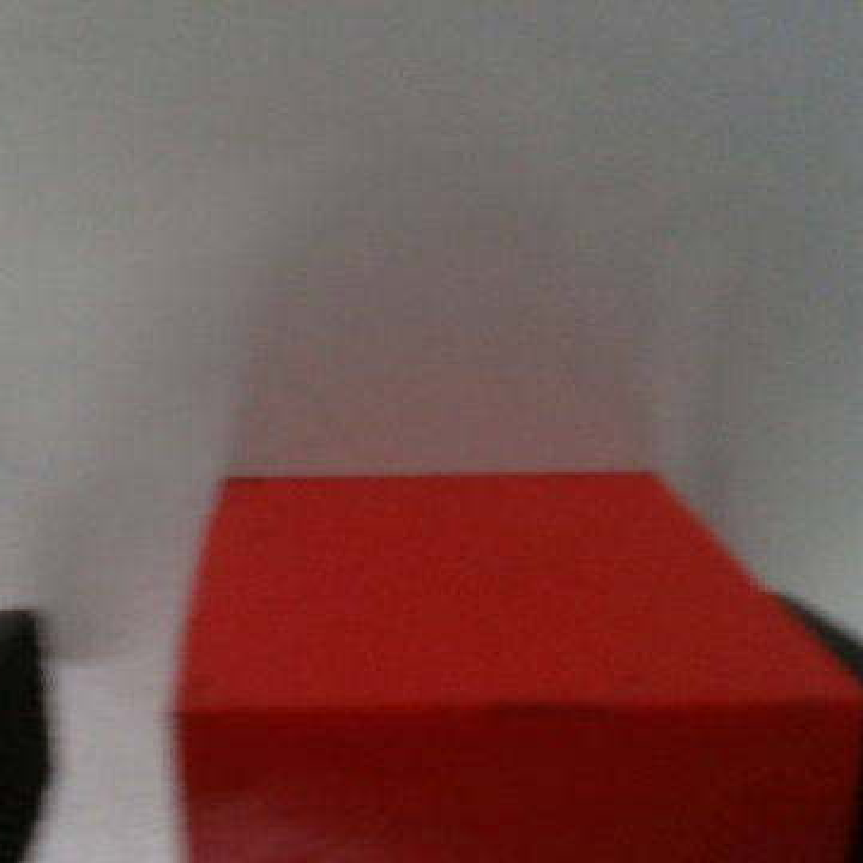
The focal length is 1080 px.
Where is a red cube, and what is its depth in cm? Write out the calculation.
Position in the image: (502, 679)
Edge pixels: (183, 667), (840, 667)
Size in pixels = 840 - 183 = 657 px
Real size ~ 5.5 cm
Distance from the camera = focal length * real size / size in pixels = 1080 * 5.5 / 657 = 9.0 cm
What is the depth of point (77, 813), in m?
0.140
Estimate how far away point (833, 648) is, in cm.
10.2
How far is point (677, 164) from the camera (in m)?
0.113
